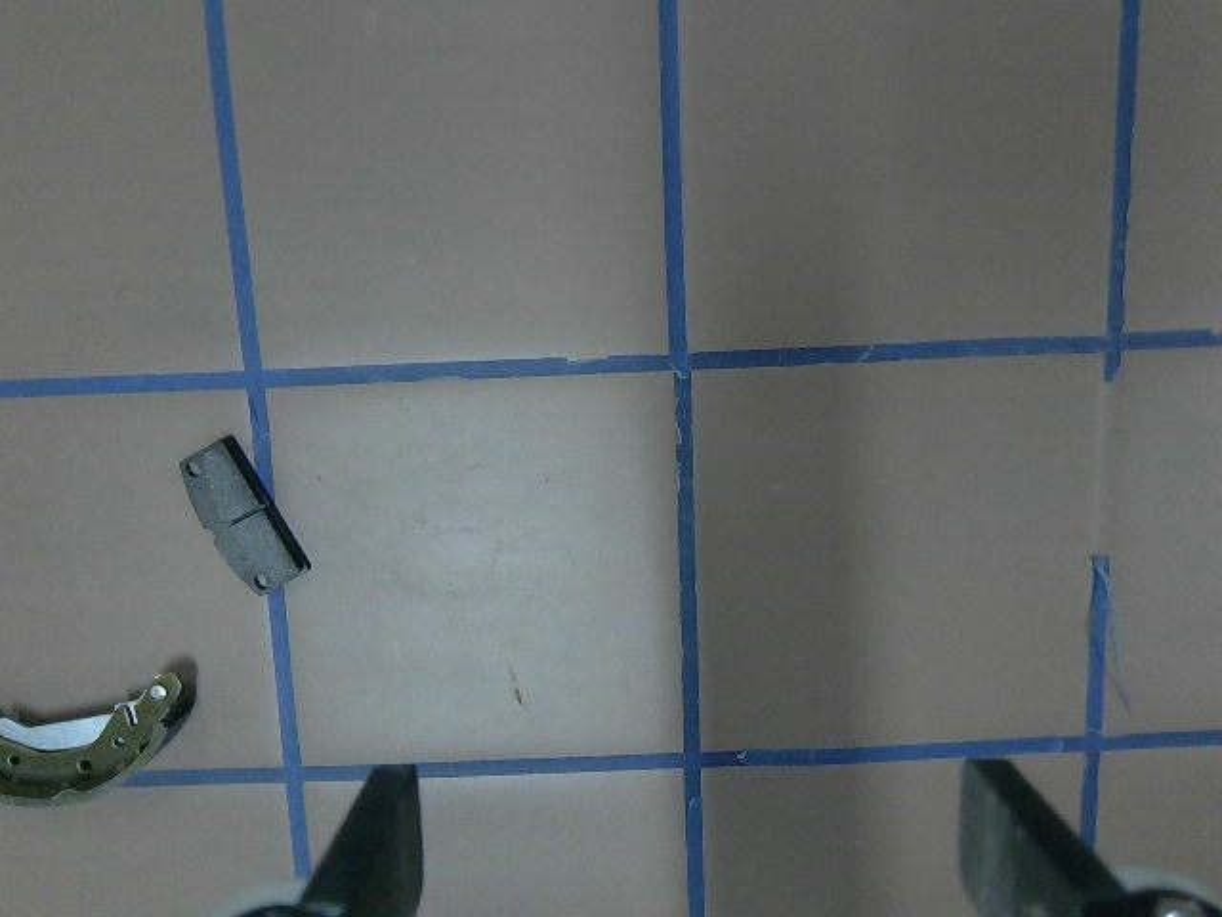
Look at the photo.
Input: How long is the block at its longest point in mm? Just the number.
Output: 89
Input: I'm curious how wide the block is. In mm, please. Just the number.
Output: 41
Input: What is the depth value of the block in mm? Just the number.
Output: 502
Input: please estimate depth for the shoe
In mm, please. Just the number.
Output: 513
